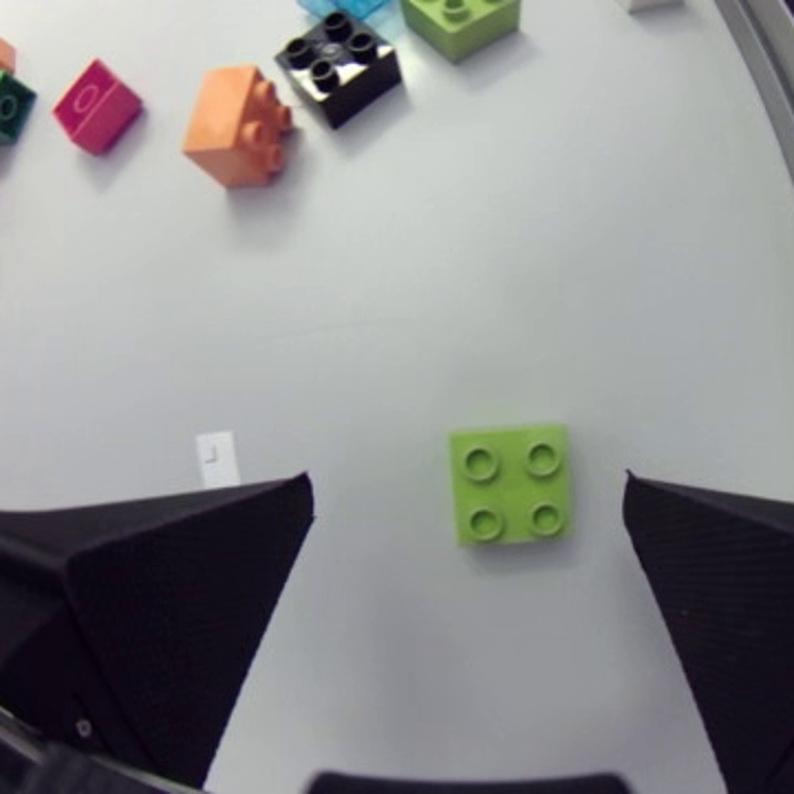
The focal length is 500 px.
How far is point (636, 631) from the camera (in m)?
0.142
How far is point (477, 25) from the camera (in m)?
0.143
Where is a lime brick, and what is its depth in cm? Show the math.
Position in the image: (510, 486)
Edges: (452, 489), (568, 480)
Size in the image = sqrt((568 - 452)^2 + (489 - 480)^2) = 116 px
Real size: about 3.1 cm
Depth = focal length * real size / size in the image = 500 * 3.1 / 116 = 13.4 cm
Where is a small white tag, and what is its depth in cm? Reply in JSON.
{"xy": [215, 459], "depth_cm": 15.0}
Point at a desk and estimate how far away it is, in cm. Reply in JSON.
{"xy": [667, 263], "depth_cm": 15.0}
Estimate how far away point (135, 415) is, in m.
0.152
